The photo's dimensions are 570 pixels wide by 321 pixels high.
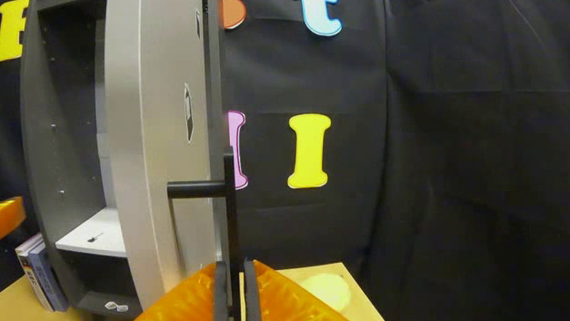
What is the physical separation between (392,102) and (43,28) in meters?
1.06

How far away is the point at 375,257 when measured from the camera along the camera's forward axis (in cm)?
109.9

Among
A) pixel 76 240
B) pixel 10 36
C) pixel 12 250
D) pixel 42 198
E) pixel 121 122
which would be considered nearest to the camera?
pixel 121 122

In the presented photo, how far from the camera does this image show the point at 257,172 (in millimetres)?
966

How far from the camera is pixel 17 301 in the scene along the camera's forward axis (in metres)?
0.47

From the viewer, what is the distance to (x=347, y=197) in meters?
1.07

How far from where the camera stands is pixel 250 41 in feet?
2.81

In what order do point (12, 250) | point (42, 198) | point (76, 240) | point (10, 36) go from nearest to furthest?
point (42, 198)
point (76, 240)
point (10, 36)
point (12, 250)

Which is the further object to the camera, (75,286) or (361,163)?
(361,163)

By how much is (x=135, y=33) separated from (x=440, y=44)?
90.6cm

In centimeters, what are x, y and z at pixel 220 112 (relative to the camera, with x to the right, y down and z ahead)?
(-9.4, -8.0, 41.5)

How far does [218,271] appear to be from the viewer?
0.12m

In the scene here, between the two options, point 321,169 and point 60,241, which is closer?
point 60,241

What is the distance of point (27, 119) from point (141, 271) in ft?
1.47

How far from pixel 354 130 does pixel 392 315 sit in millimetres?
834

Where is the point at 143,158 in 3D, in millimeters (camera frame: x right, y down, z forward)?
(-57, 0, 109)

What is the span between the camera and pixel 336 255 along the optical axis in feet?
3.68

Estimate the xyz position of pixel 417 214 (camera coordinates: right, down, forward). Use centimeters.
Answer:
(45.2, 20.9, 90.4)

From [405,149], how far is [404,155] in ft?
0.08

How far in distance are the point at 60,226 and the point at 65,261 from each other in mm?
89

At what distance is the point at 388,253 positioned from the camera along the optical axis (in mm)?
1033

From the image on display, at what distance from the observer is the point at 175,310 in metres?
0.09
